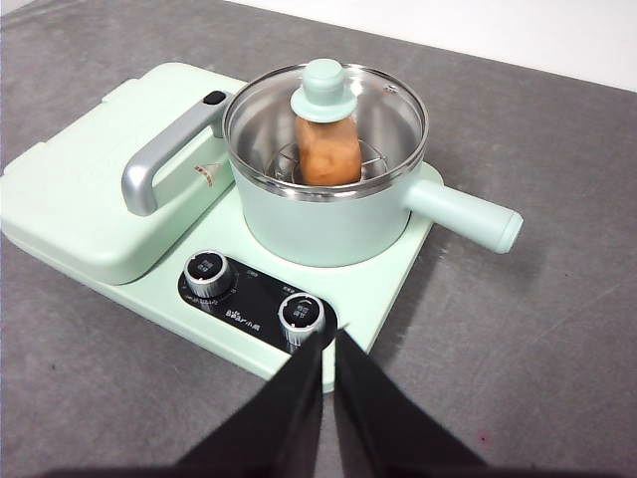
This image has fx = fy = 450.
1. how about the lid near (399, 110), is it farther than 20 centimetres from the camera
yes
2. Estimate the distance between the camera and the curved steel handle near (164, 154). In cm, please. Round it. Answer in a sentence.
Seen from the camera, the curved steel handle near (164, 154) lies at a depth of 35 centimetres.
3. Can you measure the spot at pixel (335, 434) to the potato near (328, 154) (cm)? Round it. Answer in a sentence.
Taking depth into account, the spot at pixel (335, 434) and the potato near (328, 154) are 21 centimetres apart.
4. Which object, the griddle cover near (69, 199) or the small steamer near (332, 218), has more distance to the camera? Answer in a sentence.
Of the griddle cover near (69, 199) and the small steamer near (332, 218), the one sitting further away is the griddle cover.
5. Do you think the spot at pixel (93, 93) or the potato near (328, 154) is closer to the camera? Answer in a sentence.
Weighing the spot at pixel (93, 93) against the potato near (328, 154) for camera distance, the nearer is the potato near (328, 154).
